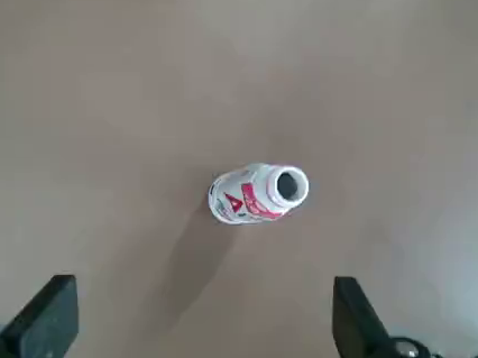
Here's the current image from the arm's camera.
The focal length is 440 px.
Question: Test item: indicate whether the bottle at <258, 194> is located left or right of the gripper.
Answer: Right.

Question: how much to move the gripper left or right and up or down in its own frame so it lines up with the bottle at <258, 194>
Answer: Right 1.2 inches and down 1.4 inches.

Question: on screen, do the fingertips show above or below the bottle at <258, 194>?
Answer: Below.

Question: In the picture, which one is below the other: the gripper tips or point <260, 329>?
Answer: Point <260, 329>.

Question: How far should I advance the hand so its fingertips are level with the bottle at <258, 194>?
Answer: Around 10.6 inches.

